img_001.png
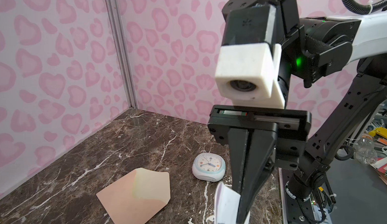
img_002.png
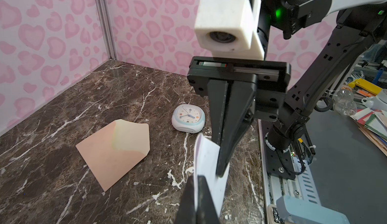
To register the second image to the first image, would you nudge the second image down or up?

down

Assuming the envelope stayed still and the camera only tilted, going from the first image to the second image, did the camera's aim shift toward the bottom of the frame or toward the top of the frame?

toward the bottom of the frame

